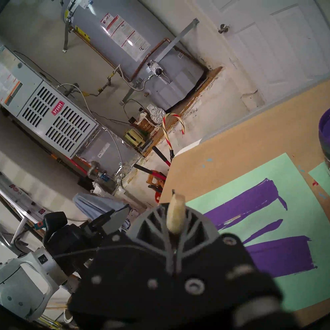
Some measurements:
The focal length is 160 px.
Along the viewing direction, how far away is the surface at column 42, row 204 (meters)?
Answer: 1.215
Along the viewing direction, how far away is the surface at column 134, row 3 (meters)?
Answer: 1.202
Along the viewing direction, how far away is the brush @ column 175, row 216 (meters)?
Answer: 0.092
Along the viewing direction, how far away is the surface at column 125, row 8 (meters)?
Answer: 1.150
